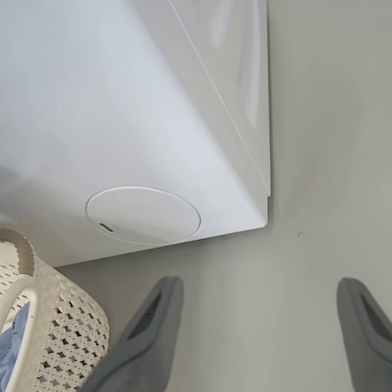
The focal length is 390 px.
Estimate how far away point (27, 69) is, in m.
0.225
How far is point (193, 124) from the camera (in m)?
0.266
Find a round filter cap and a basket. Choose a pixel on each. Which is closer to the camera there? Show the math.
Round filter cap: pixel (143, 215), depth: about 36.4 cm
Basket: pixel (58, 352), depth: about 32.8 cm
Comparison: 32.8 < 36.4
Closer: basket
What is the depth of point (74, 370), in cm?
34.5
